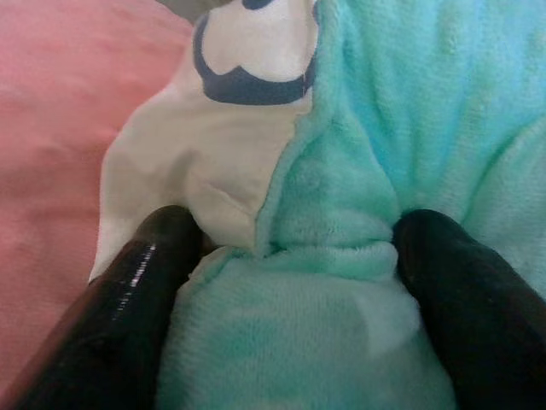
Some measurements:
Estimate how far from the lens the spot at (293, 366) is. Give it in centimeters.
6.3 centimeters.
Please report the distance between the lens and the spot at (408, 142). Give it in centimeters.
8.5 centimeters.
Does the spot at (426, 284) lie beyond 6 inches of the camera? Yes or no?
No.
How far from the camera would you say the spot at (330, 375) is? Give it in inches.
2.5 inches.
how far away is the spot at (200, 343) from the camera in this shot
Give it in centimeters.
6.6 centimeters.
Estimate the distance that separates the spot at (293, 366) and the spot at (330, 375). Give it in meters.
0.007 meters.
